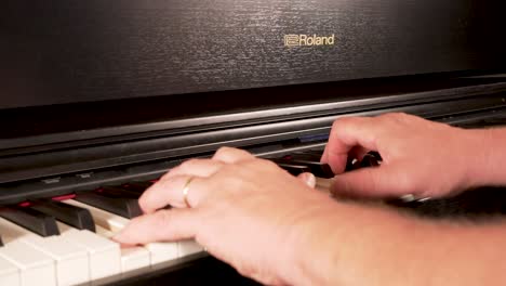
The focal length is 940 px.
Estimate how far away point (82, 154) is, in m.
0.830
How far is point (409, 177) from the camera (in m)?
0.844
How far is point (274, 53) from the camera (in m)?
0.999
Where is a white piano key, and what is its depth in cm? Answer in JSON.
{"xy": [152, 247], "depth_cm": 69.9}
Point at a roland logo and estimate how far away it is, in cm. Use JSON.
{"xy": [308, 40], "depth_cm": 102.8}
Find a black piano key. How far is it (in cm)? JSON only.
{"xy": [111, 204], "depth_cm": 76.4}
